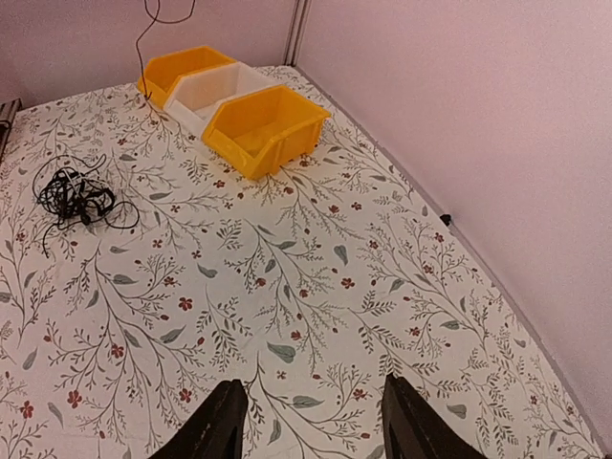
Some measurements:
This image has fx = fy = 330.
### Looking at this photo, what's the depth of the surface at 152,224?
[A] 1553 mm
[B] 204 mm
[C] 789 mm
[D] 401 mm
D

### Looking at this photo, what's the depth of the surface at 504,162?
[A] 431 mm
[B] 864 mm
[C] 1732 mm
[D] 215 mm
A

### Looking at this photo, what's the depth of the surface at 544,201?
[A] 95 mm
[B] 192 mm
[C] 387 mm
C

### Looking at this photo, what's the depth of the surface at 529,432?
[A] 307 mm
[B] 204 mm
A

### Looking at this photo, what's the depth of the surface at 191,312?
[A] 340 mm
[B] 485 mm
A

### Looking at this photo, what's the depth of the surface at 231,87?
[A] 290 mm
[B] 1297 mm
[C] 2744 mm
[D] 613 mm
D

